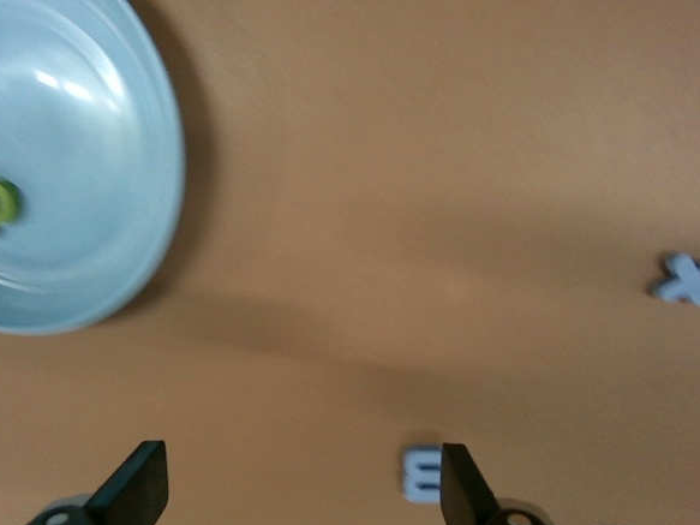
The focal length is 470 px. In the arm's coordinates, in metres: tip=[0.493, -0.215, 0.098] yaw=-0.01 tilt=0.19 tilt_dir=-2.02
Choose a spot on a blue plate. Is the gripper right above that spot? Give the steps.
Blue plate: pixel (77, 144)
Spot straight below the gripper: (330, 353)
Gap right in the picture ≈ -0.129 m
Gap up in the picture ≈ 0.118 m
Picture right, in the arm's axes = (cos(yaw), sin(yaw)) = (cos(-0.01), sin(-0.01)) = (1.000, -0.010)
Picture up, in the arm's axes = (-sin(yaw), cos(yaw)) = (0.010, 1.000)
Move = gap right × picture right + gap up × picture up = -0.129 × (1.000, -0.010) + 0.118 × (0.010, 1.000) = (-0.128, 0.119) m
Goal = tip + move = (0.493, -0.215) + (-0.128, 0.119) = (0.365, -0.096) m
Distance to move = √((-0.128)² + 0.119²) = 0.175 m
Lined up (within 0.02 m)? 0.175 ≥ 0.02, so no
